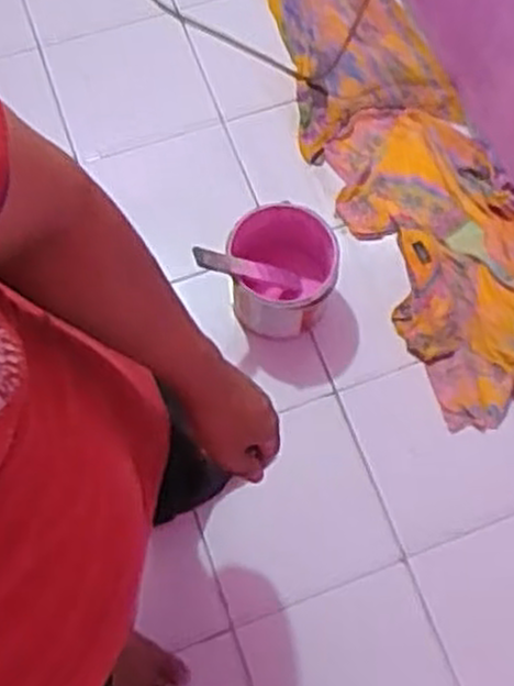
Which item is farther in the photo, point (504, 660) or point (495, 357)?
point (495, 357)

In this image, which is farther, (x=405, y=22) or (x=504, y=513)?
(x=405, y=22)

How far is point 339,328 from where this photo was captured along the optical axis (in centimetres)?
147.9

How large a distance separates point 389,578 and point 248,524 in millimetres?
238

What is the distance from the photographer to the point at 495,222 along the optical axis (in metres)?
1.536

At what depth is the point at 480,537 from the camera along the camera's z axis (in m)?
1.402

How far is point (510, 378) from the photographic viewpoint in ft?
4.752

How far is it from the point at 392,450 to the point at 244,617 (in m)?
0.356

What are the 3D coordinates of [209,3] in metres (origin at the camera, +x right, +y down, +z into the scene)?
(-0.099, -0.698, 1.720)

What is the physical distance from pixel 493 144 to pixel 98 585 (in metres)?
1.313

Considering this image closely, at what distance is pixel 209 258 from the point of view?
1.275 metres

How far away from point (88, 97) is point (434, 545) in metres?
1.057

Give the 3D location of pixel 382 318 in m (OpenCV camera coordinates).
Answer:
(0.219, -0.043, 1.490)

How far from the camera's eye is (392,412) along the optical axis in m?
1.461

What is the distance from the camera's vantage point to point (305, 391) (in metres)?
1.471

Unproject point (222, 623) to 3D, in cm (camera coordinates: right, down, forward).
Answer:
(-5.2, 42.9, 136.1)

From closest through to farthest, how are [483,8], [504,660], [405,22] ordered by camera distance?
[504,660] < [483,8] < [405,22]

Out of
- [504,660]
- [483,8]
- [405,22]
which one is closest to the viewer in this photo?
[504,660]

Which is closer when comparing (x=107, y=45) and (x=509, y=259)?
(x=509, y=259)

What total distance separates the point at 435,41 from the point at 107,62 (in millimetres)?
651

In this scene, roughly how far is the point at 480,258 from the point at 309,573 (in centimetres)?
61.9

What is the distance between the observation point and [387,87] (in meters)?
1.608

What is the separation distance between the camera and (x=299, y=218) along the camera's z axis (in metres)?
1.370
